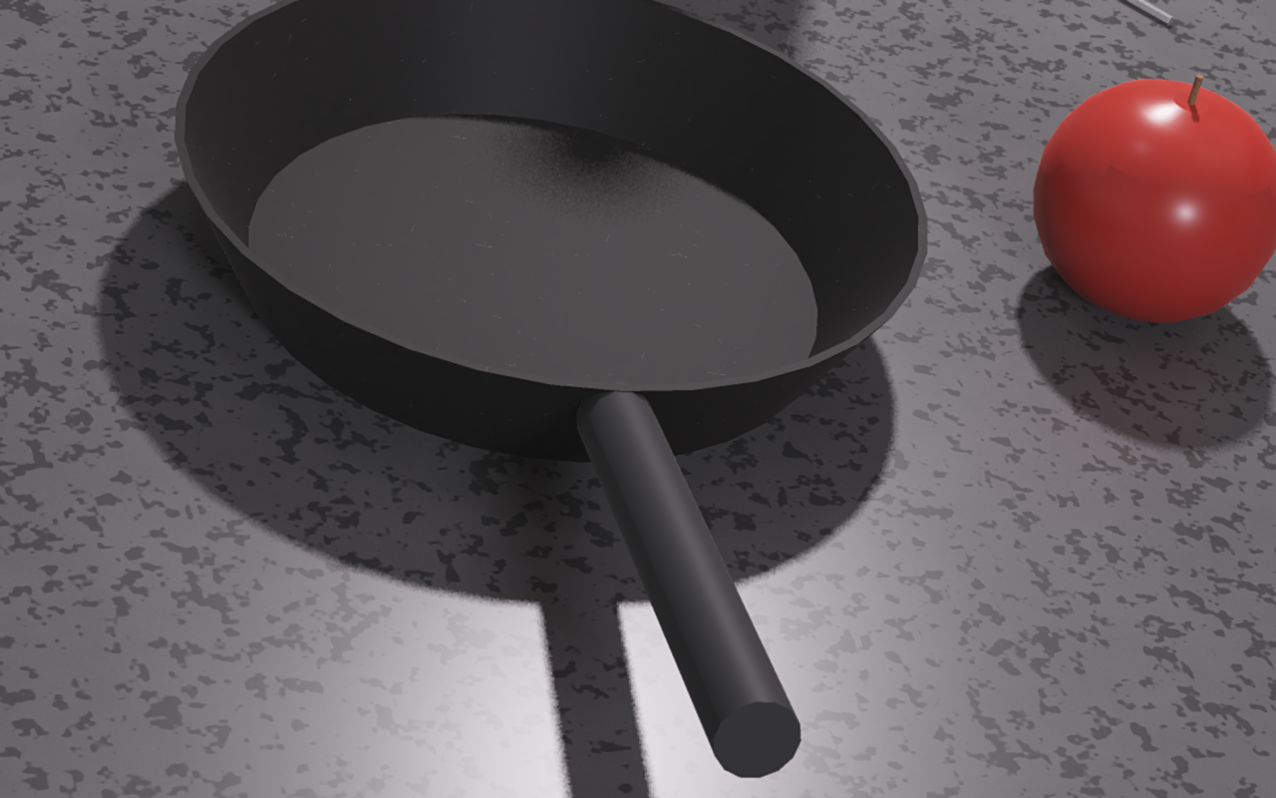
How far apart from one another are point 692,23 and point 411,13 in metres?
0.097

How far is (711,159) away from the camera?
1.054 m

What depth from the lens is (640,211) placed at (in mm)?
1028

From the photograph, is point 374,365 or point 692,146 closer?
point 374,365

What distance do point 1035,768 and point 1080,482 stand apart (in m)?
0.139

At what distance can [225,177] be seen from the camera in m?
0.970

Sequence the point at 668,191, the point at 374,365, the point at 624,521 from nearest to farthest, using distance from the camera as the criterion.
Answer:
1. the point at 624,521
2. the point at 374,365
3. the point at 668,191

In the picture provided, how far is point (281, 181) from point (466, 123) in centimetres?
8.0

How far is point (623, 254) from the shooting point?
1005 mm

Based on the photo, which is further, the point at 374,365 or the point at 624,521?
the point at 374,365

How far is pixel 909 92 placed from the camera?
113.6 centimetres

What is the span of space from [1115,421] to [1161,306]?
0.047 metres

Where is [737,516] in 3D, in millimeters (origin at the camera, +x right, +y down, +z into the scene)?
(29, 35, 909)

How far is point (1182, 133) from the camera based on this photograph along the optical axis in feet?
3.256

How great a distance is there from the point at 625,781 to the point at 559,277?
228mm

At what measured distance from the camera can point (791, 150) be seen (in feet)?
3.405

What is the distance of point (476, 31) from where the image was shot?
3.462 feet

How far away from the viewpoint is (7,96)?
3.352ft

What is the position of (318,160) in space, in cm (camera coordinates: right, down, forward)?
(-10.6, -7.9, 101.7)

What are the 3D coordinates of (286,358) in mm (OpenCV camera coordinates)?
(-107, -12, 932)

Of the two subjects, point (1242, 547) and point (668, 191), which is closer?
point (1242, 547)

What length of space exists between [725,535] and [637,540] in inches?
3.77

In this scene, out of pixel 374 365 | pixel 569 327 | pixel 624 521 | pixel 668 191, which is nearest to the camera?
pixel 624 521
